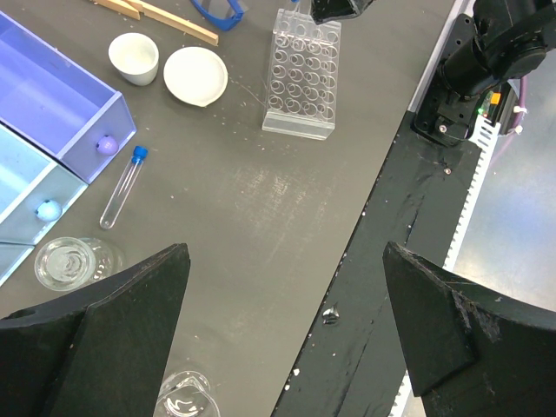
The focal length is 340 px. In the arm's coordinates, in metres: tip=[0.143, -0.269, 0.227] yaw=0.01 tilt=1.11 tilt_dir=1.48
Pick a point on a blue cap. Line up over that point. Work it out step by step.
Blue cap: pixel (140, 152)
Spot straight below the gripper: (246, 272)
Error right in the picture ≈ -0.112 m
Error up in the picture ≈ 0.117 m
Picture right, in the arm's axes = (cos(yaw), sin(yaw)) = (cos(0.01), sin(0.01)) = (1.000, 0.010)
Picture up, in the arm's axes = (-sin(yaw), cos(yaw)) = (-0.010, 1.000)
Move = error right × picture right + error up × picture up = -0.112 × (1.000, 0.010) + 0.117 × (-0.010, 1.000) = (-0.113, 0.116) m
Target = tip + move = (0.143, -0.269) + (-0.113, 0.116) = (0.030, -0.153) m
Length of the move = √((-0.113)² + 0.116²) = 0.162 m
Lined up before moving (within 0.02 m)? 0.162 ≥ 0.02, so no
